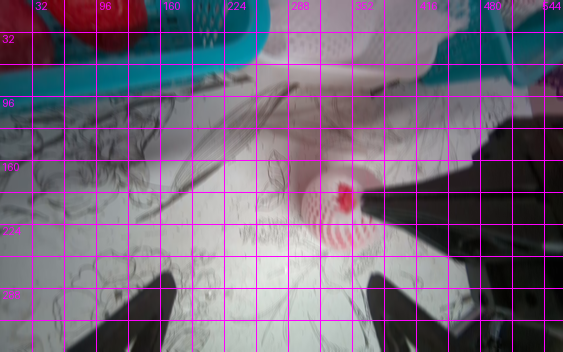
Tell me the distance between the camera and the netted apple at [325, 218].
17.8 cm

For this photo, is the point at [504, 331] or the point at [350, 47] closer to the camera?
the point at [350, 47]

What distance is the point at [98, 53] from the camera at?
17.9 cm

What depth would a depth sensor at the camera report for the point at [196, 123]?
20.7 cm

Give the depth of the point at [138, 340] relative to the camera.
7.9 cm

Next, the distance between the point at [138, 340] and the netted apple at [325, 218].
14.4 cm

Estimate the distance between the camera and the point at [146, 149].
19.3 cm

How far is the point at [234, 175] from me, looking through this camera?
21.9 cm

